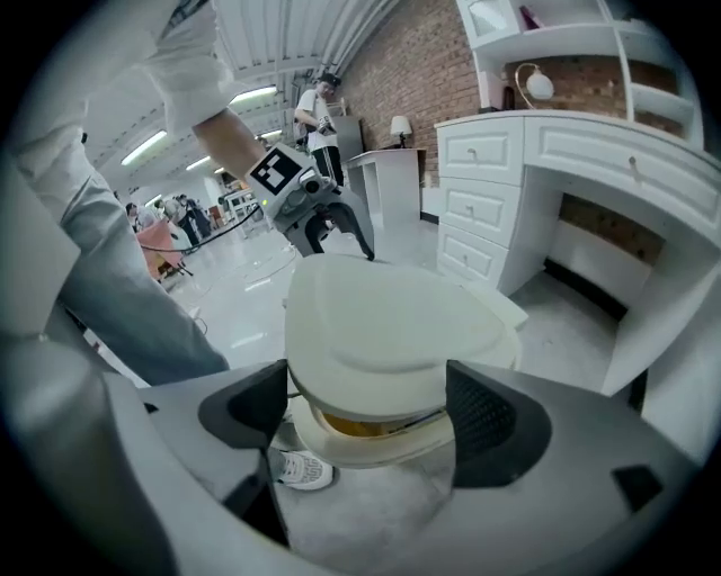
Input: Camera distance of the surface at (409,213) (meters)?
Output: Roughly 1.65 metres.
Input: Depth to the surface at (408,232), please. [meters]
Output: That's 1.49 metres.
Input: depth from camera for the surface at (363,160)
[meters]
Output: Its depth is about 1.42 metres.
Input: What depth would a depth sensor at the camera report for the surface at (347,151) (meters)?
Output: Around 2.19 metres.
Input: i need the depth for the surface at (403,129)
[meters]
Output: 1.30 metres or so.
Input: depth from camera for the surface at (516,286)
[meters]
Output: About 0.67 metres.
